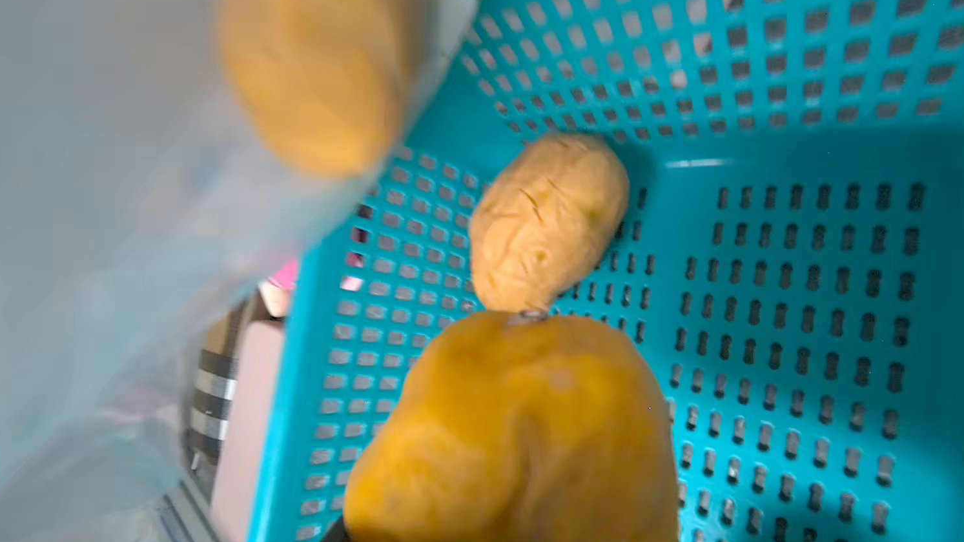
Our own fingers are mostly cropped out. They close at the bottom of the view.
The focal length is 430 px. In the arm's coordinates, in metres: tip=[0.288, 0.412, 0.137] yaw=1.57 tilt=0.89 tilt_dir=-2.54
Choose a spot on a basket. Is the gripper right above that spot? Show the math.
Basket: pixel (857, 80)
Going straight down, the gripper lands at: (508, 534)
Gap right in the image ≈ 0.081 m
Gap up in the image ≈ 0.118 m
Image right, in the arm's axes = (cos(yaw), sin(yaw)) = (cos(1.57), sin(1.57)) = (0.001, 1.000)
Image up, in the arm's axes = (-sin(yaw), cos(yaw)) = (-1.000, 0.001)
Move = gap right × image right + gap up × image up = 0.081 × (0.001, 1.000) + 0.118 × (-1.000, 0.001) = (-0.118, 0.081) m
Goal = tip + move = (0.288, 0.412) + (-0.118, 0.081) = (0.170, 0.493) m
Distance to move = √((-0.118)² + 0.081²) = 0.143 m
Lined up (within 0.02 m)? 0.143 ≥ 0.02, so no
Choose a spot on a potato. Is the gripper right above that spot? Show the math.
Potato: pixel (551, 209)
Going straight down, the gripper lands at: (508, 534)
Gap right in the image ≈ -0.023 m (as if seen from straight overhead; perspective puts the point's pixel right of the landing spot)
Gap up in the image ≈ 0.098 m
Image right, in the arm's axes = (cos(yaw), sin(yaw)) = (cos(1.57), sin(1.57)) = (0.001, 1.000)
Image up, in the arm's axes = (-sin(yaw), cos(yaw)) = (-1.000, 0.001)
Move = gap right × image right + gap up × image up = -0.023 × (0.001, 1.000) + 0.098 × (-1.000, 0.001) = (-0.098, -0.023) m
Goal = tip + move = (0.288, 0.412) + (-0.098, -0.023) = (0.190, 0.389) m
Distance to move = √((-0.098)² + (-0.023)²) = 0.101 m
Lined up (within 0.02 m)? 0.101 ≥ 0.02, so no
